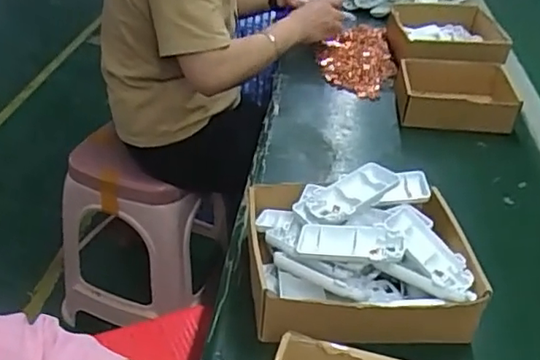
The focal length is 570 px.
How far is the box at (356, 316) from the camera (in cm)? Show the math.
Edges: (249, 277), (486, 277)
Physical span ≈ 24.3 cm
Span in the image = 486 - 249 = 237 px
Depth = focal length · physical span / span in the image = 570 · 24.3 / 237 = 58.4 cm
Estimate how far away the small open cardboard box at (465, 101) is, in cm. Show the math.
Edges: (395, 94), (521, 101)
Physical span ≈ 20.0 cm
Span in the image = √((521 - 395)² + (101 - 94)²) = 126 px
Depth = focal length · physical span / span in the image = 570 · 20.0 / 126 = 90.5 cm
